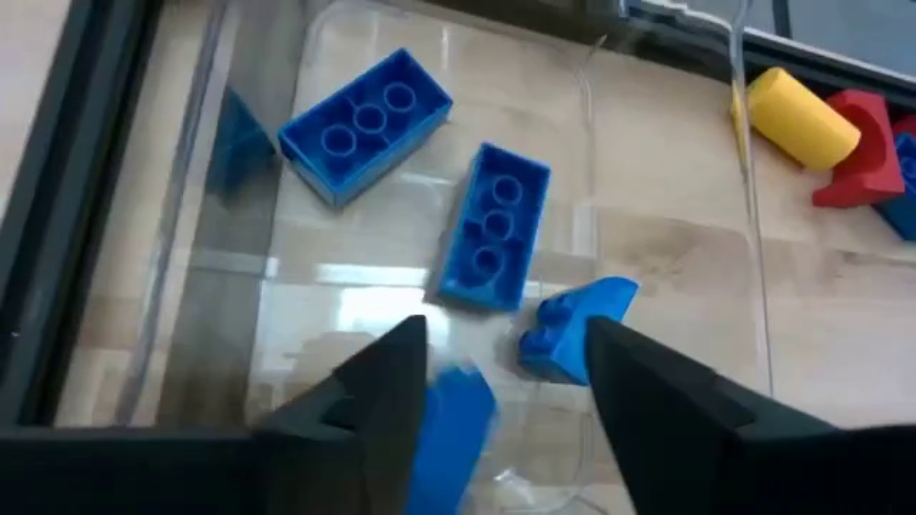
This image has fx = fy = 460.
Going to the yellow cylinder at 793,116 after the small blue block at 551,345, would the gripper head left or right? right
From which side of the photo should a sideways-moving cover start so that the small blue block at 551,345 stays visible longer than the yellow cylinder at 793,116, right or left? right
